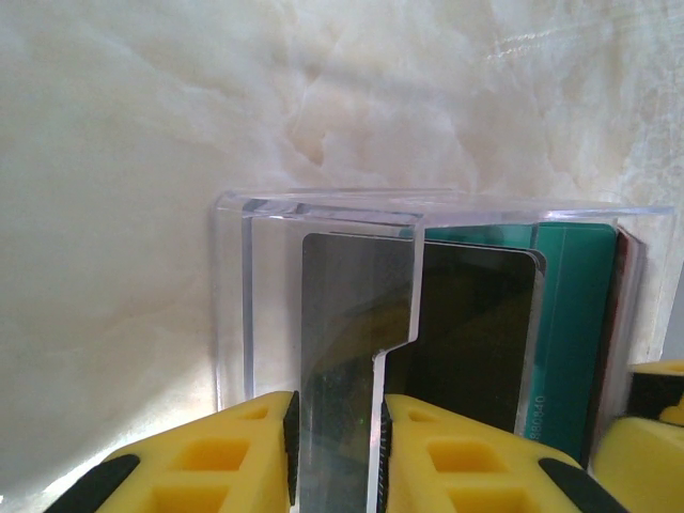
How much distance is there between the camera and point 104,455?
91mm

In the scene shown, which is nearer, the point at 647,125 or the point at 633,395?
the point at 633,395

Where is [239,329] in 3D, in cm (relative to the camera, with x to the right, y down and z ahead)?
(-2.4, 1.8, 10.8)

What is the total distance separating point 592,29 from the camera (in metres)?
0.212

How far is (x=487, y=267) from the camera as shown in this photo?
0.089m

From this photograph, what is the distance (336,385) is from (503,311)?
0.126 feet

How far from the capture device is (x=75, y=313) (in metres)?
0.082

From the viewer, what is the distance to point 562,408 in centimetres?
11.3

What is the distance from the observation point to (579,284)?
107mm

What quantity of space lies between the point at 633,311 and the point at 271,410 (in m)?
0.092

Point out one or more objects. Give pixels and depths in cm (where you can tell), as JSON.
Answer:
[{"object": "dark card", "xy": [470, 332], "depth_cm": 9.2}, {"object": "teal card", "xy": [572, 322], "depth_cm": 10.9}, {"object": "clear box", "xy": [230, 300]}]

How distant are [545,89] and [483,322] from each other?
150 millimetres

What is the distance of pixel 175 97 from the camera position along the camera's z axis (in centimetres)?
8.8

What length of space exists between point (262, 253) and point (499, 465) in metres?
0.071

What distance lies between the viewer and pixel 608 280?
10.6cm

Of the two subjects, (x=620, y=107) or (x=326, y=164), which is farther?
(x=620, y=107)

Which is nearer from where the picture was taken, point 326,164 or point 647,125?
point 326,164

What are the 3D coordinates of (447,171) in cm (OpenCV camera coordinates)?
(4.1, -3.2, 15.3)
